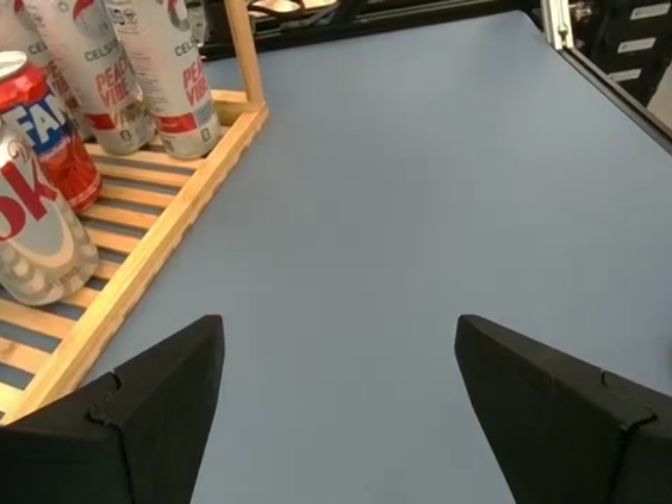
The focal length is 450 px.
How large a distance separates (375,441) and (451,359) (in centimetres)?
6.6

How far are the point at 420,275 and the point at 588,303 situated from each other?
10.1 cm

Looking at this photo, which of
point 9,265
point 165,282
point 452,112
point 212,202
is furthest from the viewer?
point 452,112

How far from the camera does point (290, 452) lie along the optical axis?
235mm

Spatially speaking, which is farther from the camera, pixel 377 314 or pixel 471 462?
pixel 377 314

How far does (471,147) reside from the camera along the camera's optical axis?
0.399m

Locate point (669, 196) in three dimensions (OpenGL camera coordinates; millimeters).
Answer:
(240, 40, -345)

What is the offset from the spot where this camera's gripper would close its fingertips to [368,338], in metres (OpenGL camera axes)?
(0.019, -0.032, -0.169)

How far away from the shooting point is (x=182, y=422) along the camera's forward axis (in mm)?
76

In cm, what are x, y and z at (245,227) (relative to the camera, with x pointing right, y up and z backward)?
(-7.1, 1.9, -35.0)

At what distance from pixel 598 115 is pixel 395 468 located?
358mm

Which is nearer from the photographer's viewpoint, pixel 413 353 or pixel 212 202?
pixel 413 353

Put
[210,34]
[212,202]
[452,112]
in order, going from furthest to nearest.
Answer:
[210,34], [452,112], [212,202]

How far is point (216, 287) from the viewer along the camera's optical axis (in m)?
0.311

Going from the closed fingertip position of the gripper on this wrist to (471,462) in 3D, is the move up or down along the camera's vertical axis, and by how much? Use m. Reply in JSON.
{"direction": "down", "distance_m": 0.085}

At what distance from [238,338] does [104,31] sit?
271 millimetres

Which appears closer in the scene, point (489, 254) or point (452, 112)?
point (489, 254)

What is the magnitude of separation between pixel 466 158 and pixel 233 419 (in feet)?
0.910

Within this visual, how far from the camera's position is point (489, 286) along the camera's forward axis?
0.300 meters

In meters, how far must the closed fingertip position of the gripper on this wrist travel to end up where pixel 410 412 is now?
0.157

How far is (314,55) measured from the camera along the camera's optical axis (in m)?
0.541

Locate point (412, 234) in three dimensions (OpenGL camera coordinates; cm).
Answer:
(5.4, 1.3, -33.5)

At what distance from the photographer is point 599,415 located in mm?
65

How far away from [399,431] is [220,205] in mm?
226

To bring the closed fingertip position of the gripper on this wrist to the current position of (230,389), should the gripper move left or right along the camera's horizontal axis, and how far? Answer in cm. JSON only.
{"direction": "left", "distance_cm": 6.3}

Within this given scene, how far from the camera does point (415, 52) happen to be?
20.64 inches

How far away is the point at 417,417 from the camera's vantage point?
245mm
